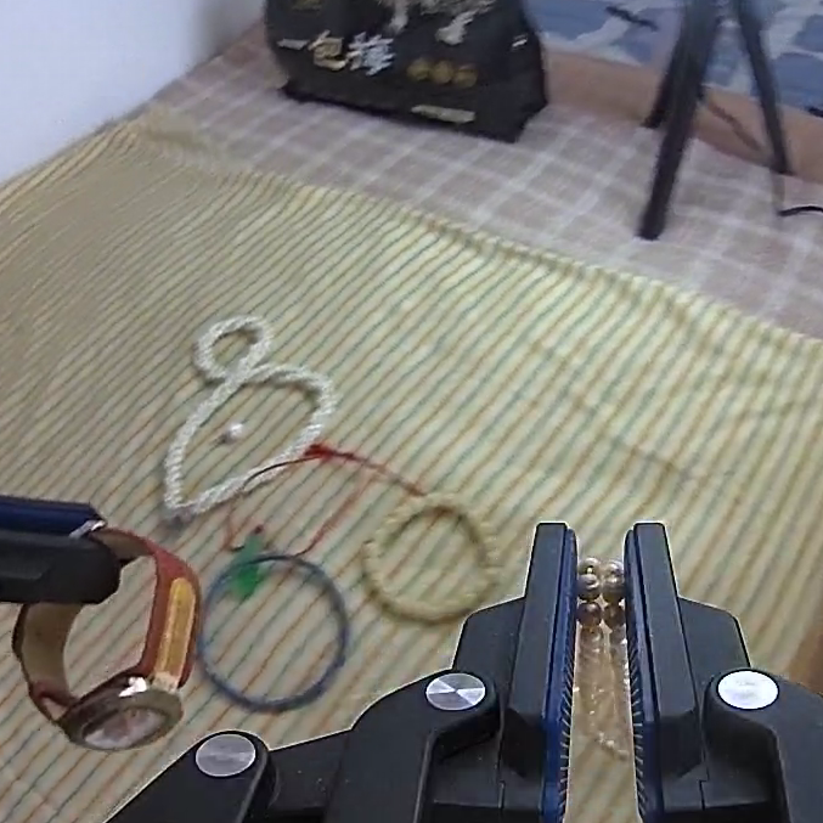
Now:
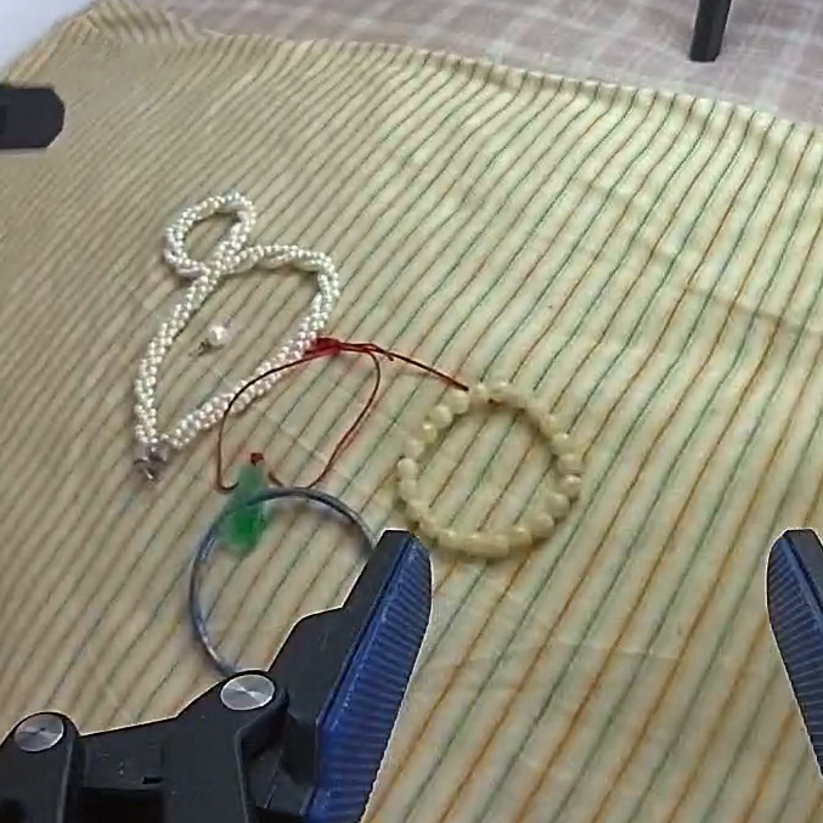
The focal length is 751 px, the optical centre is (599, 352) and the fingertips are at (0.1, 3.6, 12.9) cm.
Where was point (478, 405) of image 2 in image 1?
[430, 509]
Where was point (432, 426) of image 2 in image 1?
[394, 520]
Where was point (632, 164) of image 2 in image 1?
[572, 329]
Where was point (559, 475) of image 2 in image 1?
[485, 566]
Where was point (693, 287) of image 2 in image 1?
[606, 433]
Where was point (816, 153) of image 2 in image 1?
[723, 329]
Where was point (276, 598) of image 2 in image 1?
[264, 635]
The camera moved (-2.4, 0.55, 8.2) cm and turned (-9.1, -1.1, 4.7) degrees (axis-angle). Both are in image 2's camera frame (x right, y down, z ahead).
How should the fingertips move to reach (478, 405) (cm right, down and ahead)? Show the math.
Match in image 1: (430, 509)
Lens distortion: too large to triangulate
Depth by eye ≈ 25.4 cm
Right of the camera = (x - centre x) * depth / focal length = (478 - 599) * 25.4 / 751 = -4.1 cm
Down from the camera = (y - centre y) * depth / focal length = (405 - 352) * 25.4 / 751 = 1.8 cm
From the fingertips = (right, down, depth) - fingertips = (-4.1, 1.8, 25.4) - (0.1, 3.6, 12.9) = (-4.2, -1.8, 12.5) cm
Between the fingers? no
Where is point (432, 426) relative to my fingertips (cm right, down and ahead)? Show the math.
Match in image 1: (394, 520)
Lens distortion: too large to triangulate
Depth by eye ≈ 24.7 cm
Right of the camera = (x - centre x) * depth / focal length = (432 - 599) * 24.7 / 751 = -5.5 cm
Down from the camera = (y - centre y) * depth / focal length = (426 - 352) * 24.7 / 751 = 2.4 cm
From the fingertips = (right, down, depth) - fingertips = (-5.5, 2.4, 24.7) - (0.1, 3.6, 12.9) = (-5.6, -1.2, 11.8) cm
Between the fingers? no
